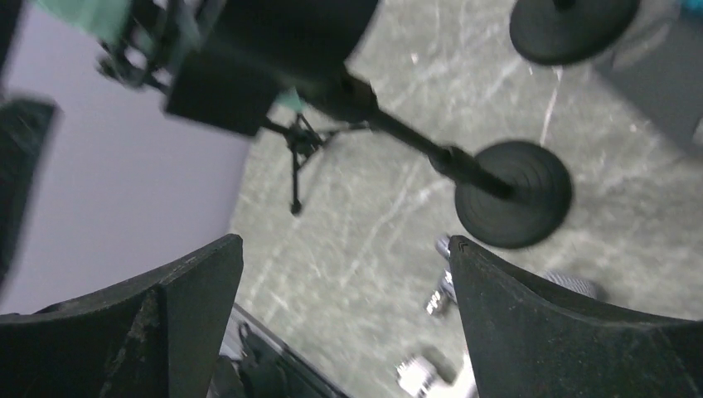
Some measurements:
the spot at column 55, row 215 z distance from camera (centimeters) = 52.4
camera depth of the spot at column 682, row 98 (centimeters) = 7.3
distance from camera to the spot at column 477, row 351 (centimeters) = 11.4
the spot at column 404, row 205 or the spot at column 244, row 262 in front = spot at column 404, row 205
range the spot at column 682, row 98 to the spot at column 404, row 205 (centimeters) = 36.6
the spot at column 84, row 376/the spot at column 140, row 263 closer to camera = spot at column 84, row 376
